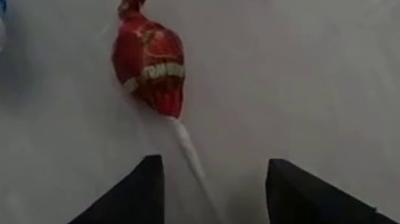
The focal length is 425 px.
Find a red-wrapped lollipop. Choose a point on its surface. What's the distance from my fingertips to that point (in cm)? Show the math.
Where the fingertips would meet: at (220, 176), depth ~ 10.9 cm
Red-wrapped lollipop: at (149, 63), depth ~ 10.6 cm
Ahead = object depth - fingertip depth = 10.6 - 10.9 = -0.3 cm
Right of the fingertips ~ -1.8 cm
Down from the fingertips ~ -2.9 cm
Total distance = sqrt(ahead**2 + right**2 + down**2) = sqrt((-0.3)**2 + (-1.8)**2 + (-2.9)**2) = 3.4 cm
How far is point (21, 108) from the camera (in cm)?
11.1
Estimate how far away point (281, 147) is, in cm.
11.9
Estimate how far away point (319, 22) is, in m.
0.137
